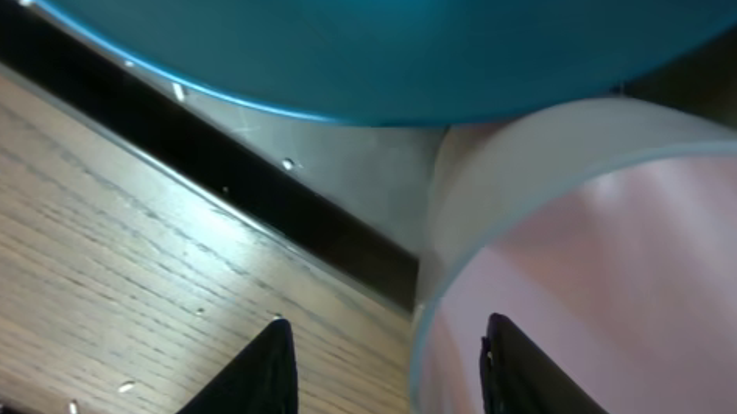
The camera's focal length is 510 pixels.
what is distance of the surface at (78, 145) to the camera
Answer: Estimated at 15.6 cm.
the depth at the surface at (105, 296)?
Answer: Looks like 18.2 cm.
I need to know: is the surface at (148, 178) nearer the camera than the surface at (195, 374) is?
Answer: yes
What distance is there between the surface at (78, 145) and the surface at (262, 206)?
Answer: Roughly 5.9 cm.
